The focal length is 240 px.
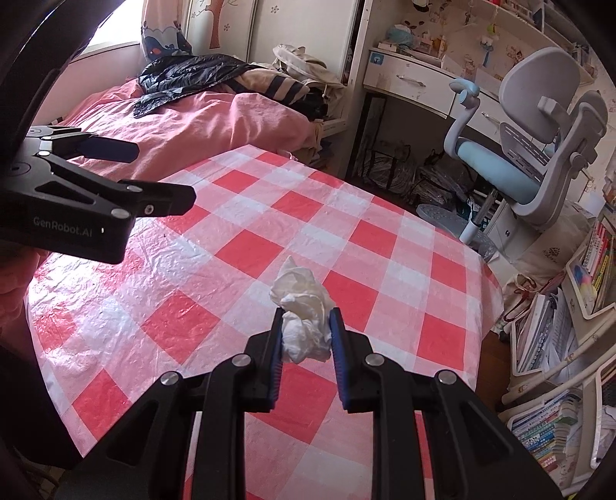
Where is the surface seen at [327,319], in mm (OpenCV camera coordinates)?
(9, 29, 110)

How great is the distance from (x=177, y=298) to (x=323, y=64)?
1075mm

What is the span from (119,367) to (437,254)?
38.8 centimetres

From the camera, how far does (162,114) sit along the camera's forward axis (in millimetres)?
455

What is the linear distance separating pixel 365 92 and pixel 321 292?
122.0cm

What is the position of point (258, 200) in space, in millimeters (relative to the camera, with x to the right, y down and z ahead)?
(-70, -81, 321)

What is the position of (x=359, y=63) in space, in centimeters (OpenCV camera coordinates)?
(21.7, -83.0, 73.7)

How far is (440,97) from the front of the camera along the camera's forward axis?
0.720 m

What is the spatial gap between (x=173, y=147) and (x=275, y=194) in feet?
0.755

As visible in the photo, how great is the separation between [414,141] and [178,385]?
1677 mm

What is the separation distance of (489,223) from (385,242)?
1077 mm

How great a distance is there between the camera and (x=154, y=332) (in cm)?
16.8

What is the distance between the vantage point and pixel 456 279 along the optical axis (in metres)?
0.269

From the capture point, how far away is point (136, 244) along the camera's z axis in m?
0.229

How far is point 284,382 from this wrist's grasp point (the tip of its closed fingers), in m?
0.071

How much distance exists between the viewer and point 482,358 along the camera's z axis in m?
0.634

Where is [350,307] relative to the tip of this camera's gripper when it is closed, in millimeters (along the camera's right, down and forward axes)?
(40, 10, 94)

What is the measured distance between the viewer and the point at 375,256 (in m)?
0.278

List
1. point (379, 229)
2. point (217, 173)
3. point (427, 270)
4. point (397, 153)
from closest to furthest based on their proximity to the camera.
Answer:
point (427, 270) < point (379, 229) < point (217, 173) < point (397, 153)

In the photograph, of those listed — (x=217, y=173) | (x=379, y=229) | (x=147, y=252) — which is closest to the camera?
(x=147, y=252)

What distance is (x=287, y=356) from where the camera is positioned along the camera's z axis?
9.5cm

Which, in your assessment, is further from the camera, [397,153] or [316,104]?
[397,153]

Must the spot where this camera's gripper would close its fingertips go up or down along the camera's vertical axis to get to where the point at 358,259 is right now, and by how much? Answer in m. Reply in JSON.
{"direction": "up", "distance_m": 0.035}

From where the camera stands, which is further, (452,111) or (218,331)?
(452,111)

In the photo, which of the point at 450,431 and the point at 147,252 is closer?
the point at 450,431

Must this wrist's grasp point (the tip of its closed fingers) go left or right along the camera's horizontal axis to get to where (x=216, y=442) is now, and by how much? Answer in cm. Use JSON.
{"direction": "left", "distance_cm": 2.4}

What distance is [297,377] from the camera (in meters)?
0.168
